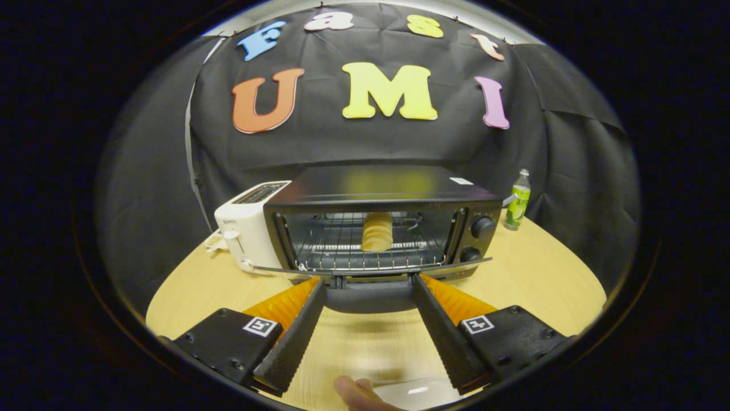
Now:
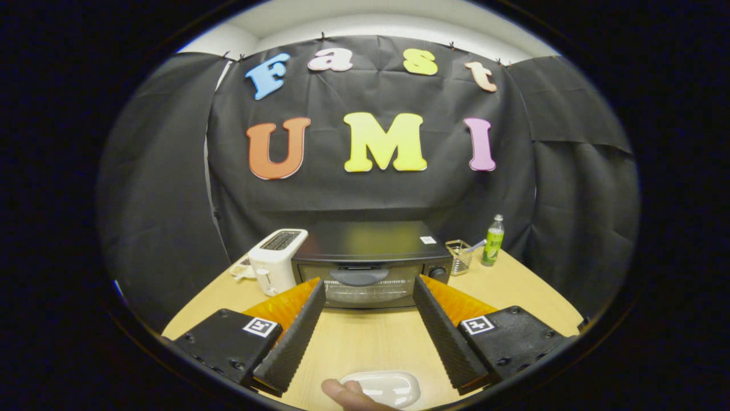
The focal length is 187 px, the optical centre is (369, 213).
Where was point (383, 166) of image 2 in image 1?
[388, 113]
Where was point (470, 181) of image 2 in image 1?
[484, 137]
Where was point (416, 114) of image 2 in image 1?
[422, 67]
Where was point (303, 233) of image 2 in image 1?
[288, 182]
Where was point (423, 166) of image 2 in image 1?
[433, 116]
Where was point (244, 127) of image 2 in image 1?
[230, 86]
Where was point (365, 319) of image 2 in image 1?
hidden
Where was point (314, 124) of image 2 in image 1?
[308, 74]
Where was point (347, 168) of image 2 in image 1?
[345, 114]
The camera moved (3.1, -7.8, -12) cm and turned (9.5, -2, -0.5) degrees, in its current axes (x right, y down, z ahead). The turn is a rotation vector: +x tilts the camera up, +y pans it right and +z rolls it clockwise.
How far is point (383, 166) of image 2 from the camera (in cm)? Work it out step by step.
In image 1: (388, 113)
Lens distortion: too large to triangulate
Depth by eye ≈ 72.4 cm
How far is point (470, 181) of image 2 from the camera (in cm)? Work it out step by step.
In image 1: (484, 137)
Lens distortion: too large to triangulate
Depth by eye ≈ 73.1 cm
